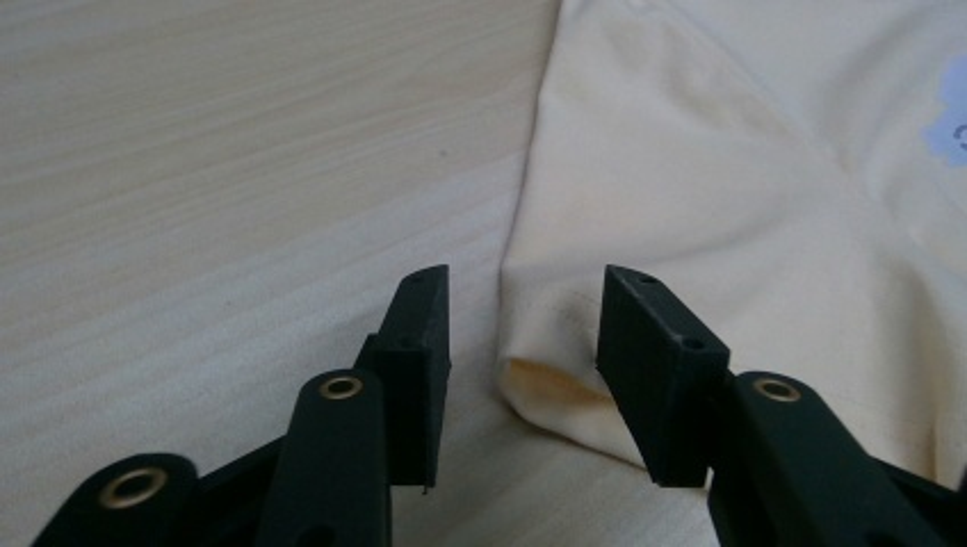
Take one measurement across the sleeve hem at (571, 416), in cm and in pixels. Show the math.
True size ≈ 1.3 cm
Endpoints: (563, 437), (585, 385)
Apparent size = √((585 − 563)² + (437 − 385)²) = 56 px
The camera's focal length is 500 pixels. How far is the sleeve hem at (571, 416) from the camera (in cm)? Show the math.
Depth = focal length × true size / apparent size = 500 × 1.3 / 56 = 11.6 cm
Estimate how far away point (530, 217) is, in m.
0.14
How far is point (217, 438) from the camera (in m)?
0.11
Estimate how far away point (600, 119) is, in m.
0.17
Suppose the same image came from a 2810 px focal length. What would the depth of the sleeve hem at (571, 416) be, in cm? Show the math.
Depth = focal length × true size / apparent size = 2810 × 1.3 / 56 = 65.2 cm
